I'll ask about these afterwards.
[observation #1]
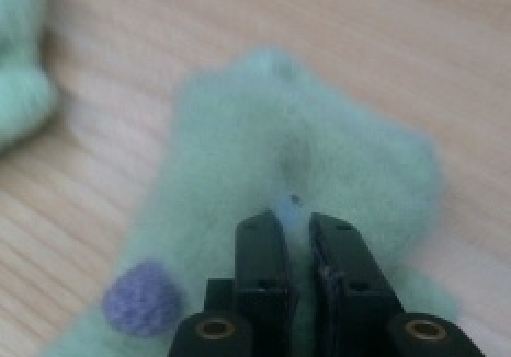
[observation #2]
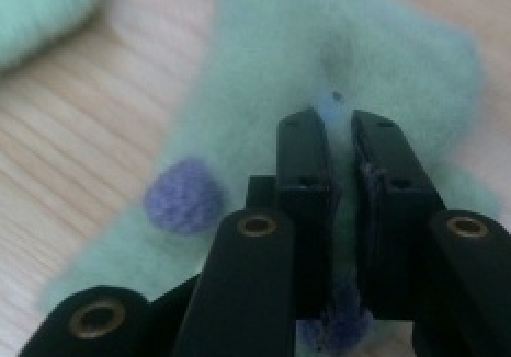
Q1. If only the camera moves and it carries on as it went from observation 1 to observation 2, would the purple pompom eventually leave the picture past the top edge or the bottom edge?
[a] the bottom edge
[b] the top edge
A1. b

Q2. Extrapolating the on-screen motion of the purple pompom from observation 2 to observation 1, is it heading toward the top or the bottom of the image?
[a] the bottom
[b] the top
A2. a

